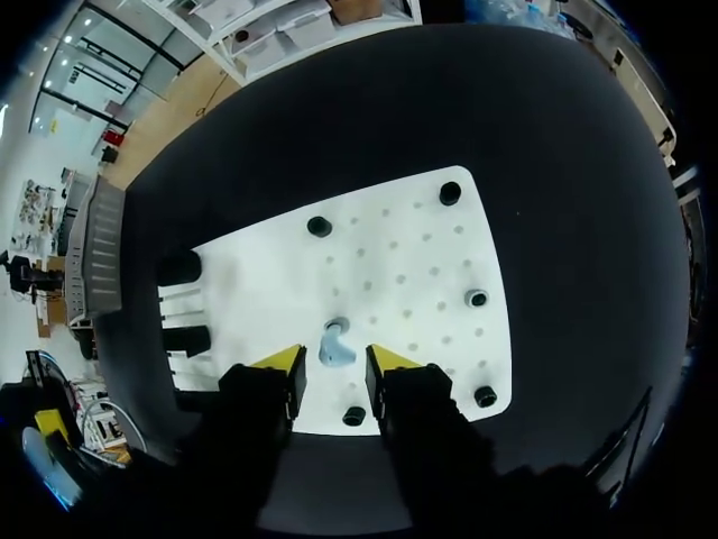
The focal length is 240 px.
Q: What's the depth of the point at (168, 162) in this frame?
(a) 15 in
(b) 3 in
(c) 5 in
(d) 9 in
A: (d)
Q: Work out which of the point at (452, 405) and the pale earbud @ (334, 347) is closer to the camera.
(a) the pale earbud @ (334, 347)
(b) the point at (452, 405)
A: (b)
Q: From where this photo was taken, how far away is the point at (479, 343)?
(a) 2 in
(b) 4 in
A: (b)
